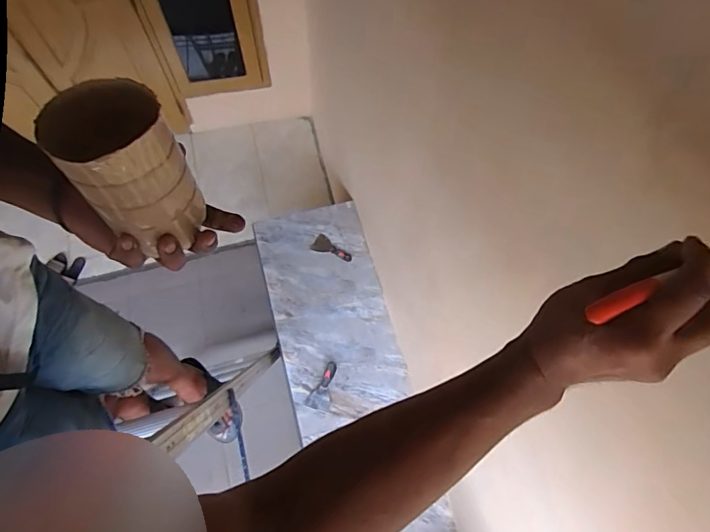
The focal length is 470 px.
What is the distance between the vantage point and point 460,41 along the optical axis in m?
1.974

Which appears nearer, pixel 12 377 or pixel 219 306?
pixel 12 377

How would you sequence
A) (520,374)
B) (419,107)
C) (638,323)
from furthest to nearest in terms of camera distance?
(419,107), (520,374), (638,323)

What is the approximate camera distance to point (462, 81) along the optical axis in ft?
6.855

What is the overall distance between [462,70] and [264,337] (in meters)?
1.517

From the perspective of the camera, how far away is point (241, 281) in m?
2.565

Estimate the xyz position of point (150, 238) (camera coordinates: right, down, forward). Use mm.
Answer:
(-175, -24, 406)

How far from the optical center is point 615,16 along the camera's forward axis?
0.547m

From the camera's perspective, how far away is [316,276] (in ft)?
6.641

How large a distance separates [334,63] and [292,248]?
0.995 meters

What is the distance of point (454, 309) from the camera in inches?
78.50

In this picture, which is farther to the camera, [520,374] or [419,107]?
[419,107]

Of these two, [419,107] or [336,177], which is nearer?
[419,107]

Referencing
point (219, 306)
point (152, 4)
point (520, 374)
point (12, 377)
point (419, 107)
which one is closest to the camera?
point (520, 374)

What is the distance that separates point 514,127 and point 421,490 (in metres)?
1.905

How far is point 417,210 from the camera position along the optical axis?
2.308 metres

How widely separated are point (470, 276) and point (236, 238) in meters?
1.332

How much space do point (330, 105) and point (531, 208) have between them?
124.0 cm

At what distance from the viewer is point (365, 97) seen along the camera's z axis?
2.409 m

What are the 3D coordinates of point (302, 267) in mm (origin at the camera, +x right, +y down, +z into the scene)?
(-227, 7, 2031)

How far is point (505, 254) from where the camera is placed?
193.0 centimetres

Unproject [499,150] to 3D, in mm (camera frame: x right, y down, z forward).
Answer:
(628, -505, 2057)

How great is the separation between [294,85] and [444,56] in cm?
86.8
